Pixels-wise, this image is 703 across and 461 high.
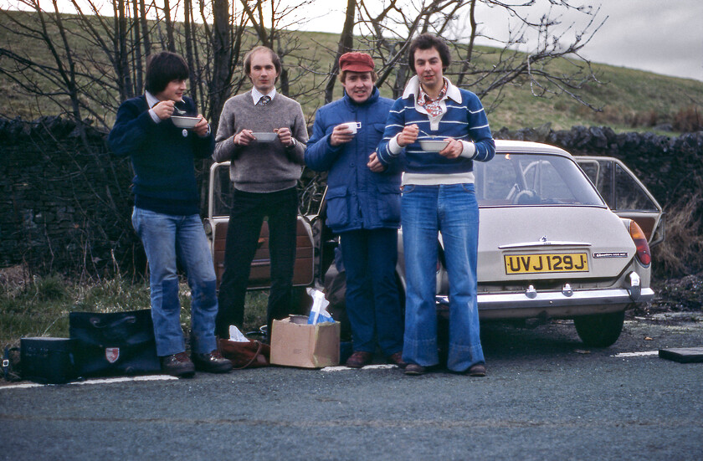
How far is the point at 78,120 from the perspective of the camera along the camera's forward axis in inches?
343

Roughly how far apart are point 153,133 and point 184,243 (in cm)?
75

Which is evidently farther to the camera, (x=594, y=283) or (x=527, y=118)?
(x=527, y=118)

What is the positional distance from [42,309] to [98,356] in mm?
2647

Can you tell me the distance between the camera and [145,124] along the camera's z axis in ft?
14.7

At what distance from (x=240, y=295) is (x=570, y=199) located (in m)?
2.66

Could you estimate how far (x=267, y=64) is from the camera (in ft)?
17.7

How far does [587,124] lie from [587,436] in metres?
30.4

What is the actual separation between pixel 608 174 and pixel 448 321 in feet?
19.2

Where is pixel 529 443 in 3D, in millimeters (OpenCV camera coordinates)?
(785, 942, 3141)

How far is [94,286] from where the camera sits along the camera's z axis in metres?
7.84

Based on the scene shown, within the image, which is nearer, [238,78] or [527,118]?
[238,78]

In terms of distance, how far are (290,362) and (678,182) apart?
10041mm

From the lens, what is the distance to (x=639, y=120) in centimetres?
3297

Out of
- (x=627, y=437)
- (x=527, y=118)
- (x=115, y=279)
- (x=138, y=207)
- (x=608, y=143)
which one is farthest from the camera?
(x=527, y=118)

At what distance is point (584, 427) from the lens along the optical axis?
134 inches

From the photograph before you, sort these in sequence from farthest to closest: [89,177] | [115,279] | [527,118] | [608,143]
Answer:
1. [527,118]
2. [608,143]
3. [89,177]
4. [115,279]

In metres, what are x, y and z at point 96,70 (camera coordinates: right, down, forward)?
(-3.18, -2.00, 8.88)

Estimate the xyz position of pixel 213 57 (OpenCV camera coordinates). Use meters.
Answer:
(-1.62, -2.03, 8.34)

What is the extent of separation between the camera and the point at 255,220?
541 centimetres

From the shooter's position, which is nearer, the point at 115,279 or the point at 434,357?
the point at 434,357

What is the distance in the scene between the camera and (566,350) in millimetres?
5566

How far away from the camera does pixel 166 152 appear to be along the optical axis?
15.3 ft
